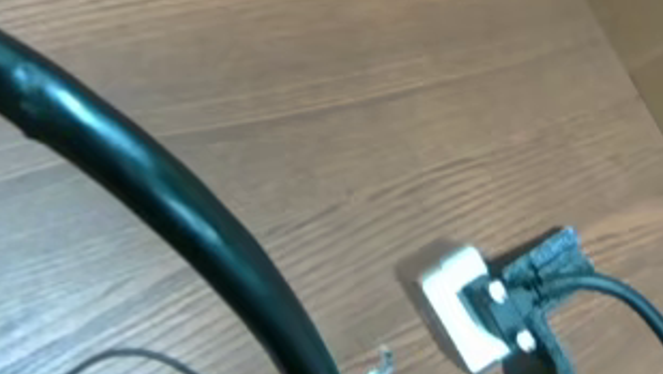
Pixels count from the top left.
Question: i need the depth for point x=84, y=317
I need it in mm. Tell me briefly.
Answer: Close to 483 mm.

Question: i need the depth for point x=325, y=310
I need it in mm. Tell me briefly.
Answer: Close to 568 mm.

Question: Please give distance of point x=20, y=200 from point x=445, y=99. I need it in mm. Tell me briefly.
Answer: Roughly 421 mm in a straight line.

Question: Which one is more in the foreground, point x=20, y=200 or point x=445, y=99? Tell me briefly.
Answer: Looks like point x=20, y=200.

